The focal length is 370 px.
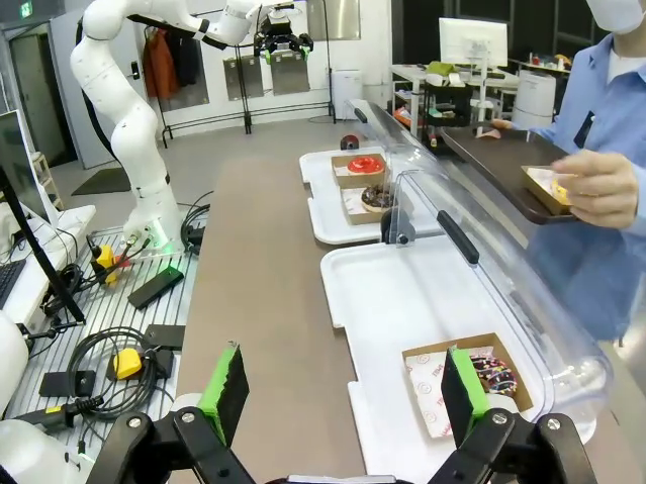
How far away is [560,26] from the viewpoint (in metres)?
3.518

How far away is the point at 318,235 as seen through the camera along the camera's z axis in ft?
2.326

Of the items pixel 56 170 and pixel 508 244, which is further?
pixel 56 170

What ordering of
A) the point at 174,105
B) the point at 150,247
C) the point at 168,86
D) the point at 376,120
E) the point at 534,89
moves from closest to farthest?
the point at 376,120 < the point at 150,247 < the point at 534,89 < the point at 168,86 < the point at 174,105

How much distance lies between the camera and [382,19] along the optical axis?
383.2cm

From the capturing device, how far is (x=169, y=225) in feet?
3.260

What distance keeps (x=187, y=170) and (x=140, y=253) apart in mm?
2664

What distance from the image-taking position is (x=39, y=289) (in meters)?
0.793

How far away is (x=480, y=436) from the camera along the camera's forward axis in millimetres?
79

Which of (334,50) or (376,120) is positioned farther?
(334,50)

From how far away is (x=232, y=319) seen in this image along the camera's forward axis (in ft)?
1.893

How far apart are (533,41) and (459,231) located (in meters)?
4.906

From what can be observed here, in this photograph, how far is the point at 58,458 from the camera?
317 mm

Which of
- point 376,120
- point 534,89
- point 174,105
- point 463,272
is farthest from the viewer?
point 174,105

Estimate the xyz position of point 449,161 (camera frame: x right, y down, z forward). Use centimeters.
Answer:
(115.2, -74.3, 315.9)

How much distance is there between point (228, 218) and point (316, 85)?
3.955 metres

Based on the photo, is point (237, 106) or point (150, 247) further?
point (237, 106)

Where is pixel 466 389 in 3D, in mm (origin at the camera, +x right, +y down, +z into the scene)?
(46, 47, 105)

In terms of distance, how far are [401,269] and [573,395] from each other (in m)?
0.417

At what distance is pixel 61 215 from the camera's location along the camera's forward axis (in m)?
1.086

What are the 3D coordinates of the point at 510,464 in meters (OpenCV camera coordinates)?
(0.053, 0.063, 0.080)

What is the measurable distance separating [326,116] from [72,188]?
329.4 centimetres

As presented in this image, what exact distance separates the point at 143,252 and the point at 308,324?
0.647 metres
